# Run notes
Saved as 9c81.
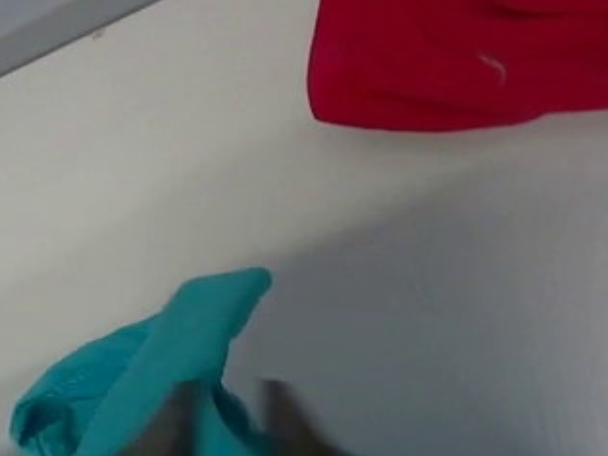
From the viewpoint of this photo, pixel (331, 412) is 34.2 centimeters away.
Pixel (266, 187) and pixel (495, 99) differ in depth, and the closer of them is pixel (495, 99).
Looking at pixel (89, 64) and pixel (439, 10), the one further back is pixel (89, 64).
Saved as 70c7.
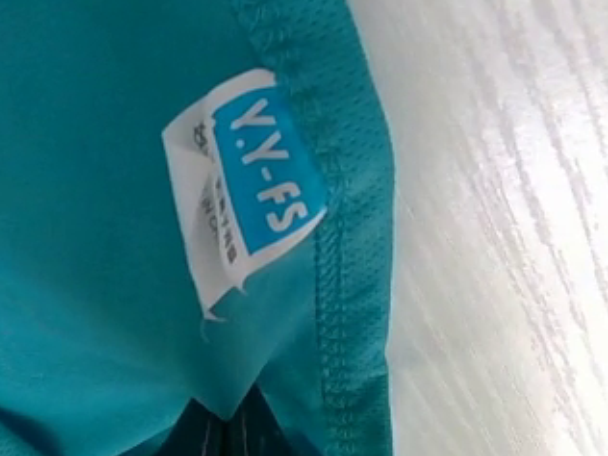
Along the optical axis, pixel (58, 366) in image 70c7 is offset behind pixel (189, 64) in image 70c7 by 3.8 centimeters.
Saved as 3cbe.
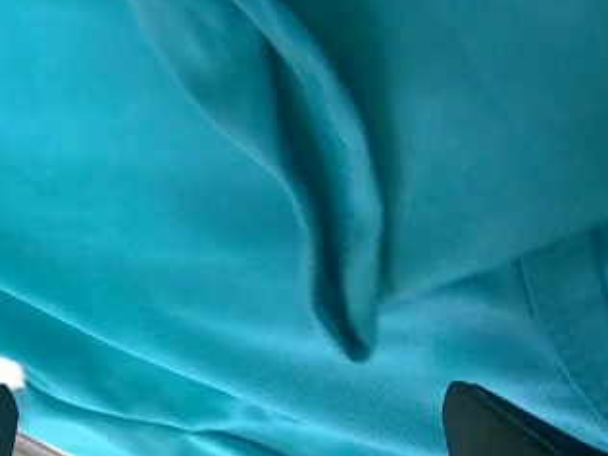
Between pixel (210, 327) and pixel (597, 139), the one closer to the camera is pixel (597, 139).
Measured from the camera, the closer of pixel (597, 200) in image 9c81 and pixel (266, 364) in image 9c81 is pixel (597, 200) in image 9c81.
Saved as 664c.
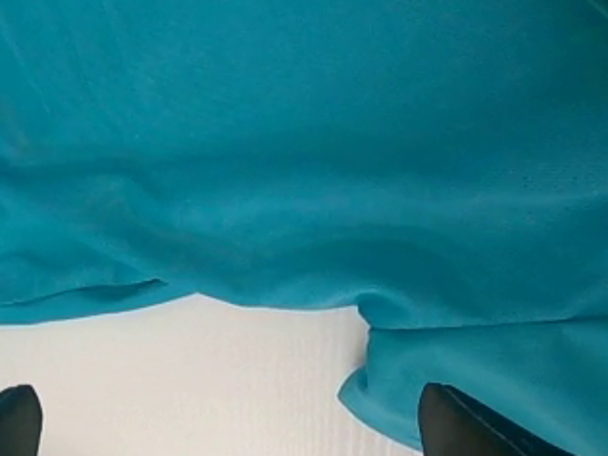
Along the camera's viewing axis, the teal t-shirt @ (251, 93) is 27.4 centimeters out.
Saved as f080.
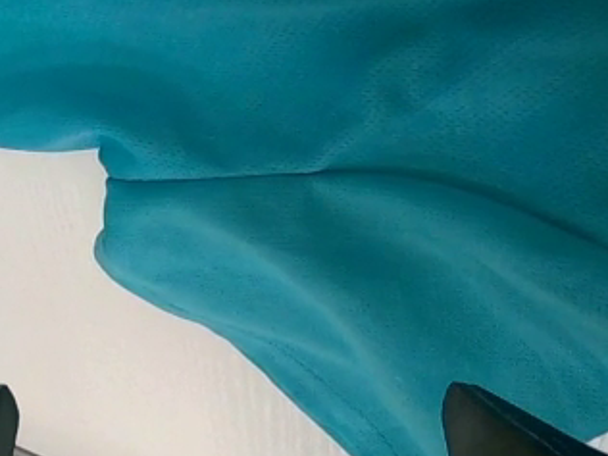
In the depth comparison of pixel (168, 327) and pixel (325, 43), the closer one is pixel (325, 43).
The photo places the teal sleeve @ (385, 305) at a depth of 18.5 centimeters.
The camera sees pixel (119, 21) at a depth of 19.3 centimeters.
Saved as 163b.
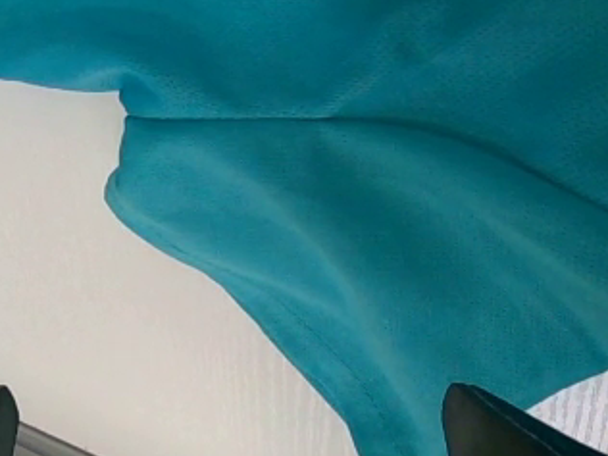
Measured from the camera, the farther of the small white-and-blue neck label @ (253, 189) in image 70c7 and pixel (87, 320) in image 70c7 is pixel (87, 320) in image 70c7.
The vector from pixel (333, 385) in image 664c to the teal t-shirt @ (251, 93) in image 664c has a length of 12.3 centimeters.
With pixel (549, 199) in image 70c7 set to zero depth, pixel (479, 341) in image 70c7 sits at 2.4 centimeters.
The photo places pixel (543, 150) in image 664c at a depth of 22.3 centimeters.
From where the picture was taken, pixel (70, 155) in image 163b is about 28.1 centimeters away.
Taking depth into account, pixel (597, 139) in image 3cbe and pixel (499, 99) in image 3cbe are 1.9 centimeters apart.
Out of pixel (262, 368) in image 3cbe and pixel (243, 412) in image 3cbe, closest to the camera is pixel (262, 368) in image 3cbe.
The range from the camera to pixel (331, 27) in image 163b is 20.3 centimeters.
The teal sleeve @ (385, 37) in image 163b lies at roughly 19.7 centimeters from the camera.
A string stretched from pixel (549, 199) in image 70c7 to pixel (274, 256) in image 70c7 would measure 4.5 centimeters.
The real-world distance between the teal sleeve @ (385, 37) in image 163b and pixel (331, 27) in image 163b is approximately 1.5 centimeters.
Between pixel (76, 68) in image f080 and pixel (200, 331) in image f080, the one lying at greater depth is pixel (200, 331) in image f080.
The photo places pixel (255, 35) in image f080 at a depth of 17.5 centimeters.
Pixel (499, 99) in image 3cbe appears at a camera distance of 14.5 centimeters.
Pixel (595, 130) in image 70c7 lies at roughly 11.6 centimeters from the camera.
